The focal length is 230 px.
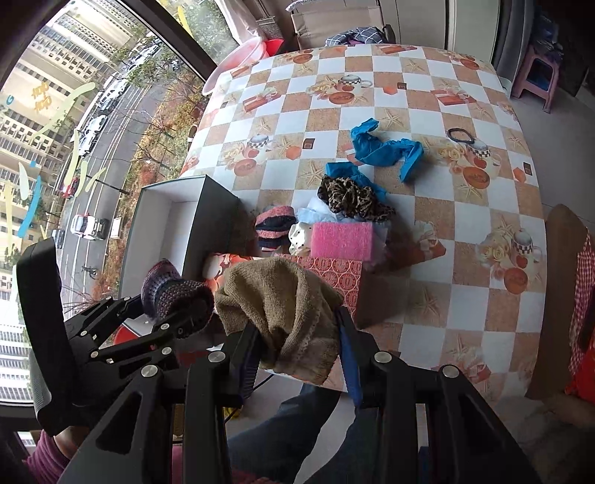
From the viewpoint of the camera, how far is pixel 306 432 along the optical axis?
393 millimetres

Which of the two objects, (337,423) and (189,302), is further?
(337,423)

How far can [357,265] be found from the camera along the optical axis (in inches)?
6.95

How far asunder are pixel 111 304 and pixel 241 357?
7.43 inches

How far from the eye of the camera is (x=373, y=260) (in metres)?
0.24

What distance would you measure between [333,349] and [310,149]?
36.4 cm

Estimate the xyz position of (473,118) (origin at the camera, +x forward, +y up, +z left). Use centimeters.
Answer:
(28.3, 25.9, -33.0)

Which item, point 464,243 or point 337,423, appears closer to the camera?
point 464,243

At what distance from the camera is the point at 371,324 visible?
300 mm

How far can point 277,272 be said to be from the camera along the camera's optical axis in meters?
0.11

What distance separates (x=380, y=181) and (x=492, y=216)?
0.640 feet

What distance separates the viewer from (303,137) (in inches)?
15.36

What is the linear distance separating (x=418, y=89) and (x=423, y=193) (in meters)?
0.25

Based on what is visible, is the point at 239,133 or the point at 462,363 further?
the point at 239,133

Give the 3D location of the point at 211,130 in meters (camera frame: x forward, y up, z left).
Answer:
(0.484, 0.311, 0.223)

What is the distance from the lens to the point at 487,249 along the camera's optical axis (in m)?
0.26

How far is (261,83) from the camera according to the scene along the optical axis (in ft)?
1.51
